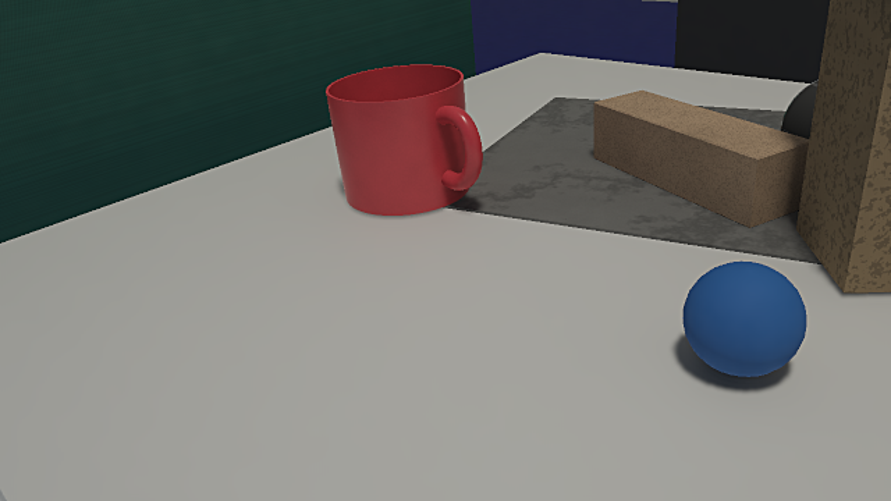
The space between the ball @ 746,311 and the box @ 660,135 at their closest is 10 centimetres.
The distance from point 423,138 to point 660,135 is 14 centimetres.
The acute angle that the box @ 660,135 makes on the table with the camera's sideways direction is 63°.
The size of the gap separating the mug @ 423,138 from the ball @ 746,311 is 15 centimetres.
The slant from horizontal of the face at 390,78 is 90°.
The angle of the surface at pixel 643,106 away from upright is 90°.
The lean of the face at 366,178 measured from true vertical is 1°.
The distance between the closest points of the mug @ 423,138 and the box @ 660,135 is 8 centimetres.
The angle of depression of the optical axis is 28°.
